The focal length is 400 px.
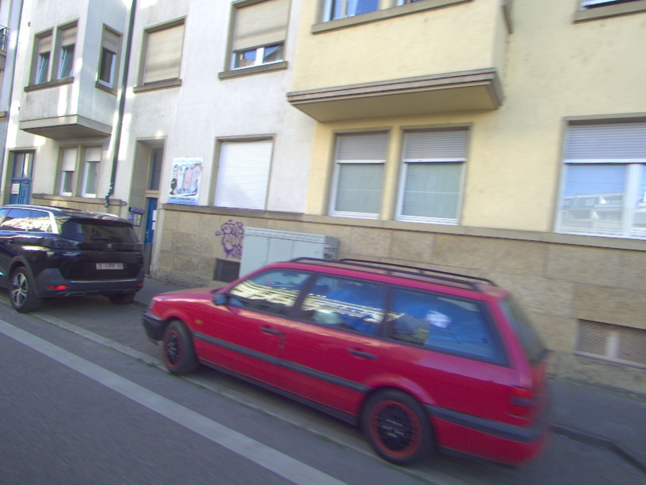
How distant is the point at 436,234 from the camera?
22.4 ft

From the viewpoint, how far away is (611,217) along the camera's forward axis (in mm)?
5777

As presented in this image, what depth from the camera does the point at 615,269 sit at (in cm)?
547

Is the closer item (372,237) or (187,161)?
(372,237)

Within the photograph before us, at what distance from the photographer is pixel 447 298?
3156 mm

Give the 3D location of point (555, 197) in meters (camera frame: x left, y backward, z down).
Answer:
(-3.50, -5.94, -0.64)

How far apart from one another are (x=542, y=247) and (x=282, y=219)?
4949 mm

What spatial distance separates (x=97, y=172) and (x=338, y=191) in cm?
986

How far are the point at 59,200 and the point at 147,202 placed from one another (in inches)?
157

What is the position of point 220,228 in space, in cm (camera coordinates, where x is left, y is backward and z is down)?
(245, -961, -33)

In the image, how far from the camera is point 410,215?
7482 millimetres

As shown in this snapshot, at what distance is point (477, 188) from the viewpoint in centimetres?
658

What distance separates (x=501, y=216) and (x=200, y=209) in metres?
6.90

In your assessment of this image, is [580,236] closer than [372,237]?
Yes

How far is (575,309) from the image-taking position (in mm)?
5659

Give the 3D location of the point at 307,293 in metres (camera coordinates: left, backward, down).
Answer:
(0.14, -3.62, 0.45)

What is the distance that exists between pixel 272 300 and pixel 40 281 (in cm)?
420

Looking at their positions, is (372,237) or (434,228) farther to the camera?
(372,237)

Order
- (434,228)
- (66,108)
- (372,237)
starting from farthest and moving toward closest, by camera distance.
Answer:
(66,108), (372,237), (434,228)

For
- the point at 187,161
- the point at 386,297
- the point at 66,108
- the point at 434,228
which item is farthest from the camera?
the point at 66,108

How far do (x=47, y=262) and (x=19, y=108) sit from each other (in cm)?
1049

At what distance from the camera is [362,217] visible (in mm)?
7875

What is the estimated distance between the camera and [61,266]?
20.3 ft
